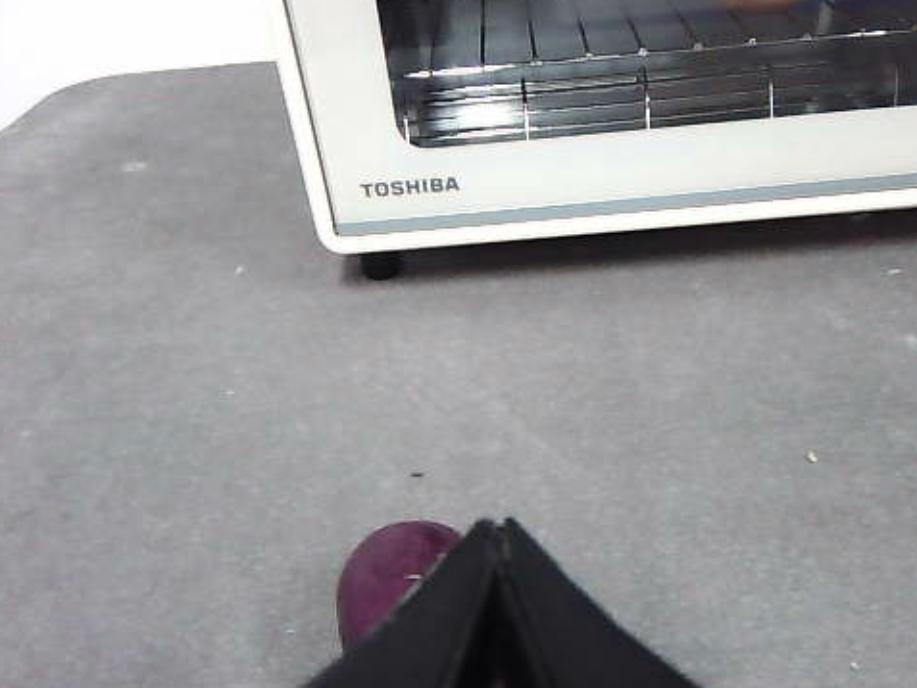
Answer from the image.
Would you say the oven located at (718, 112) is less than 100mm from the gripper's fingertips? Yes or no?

No

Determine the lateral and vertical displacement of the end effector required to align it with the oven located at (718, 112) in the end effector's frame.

89mm right; 45mm up

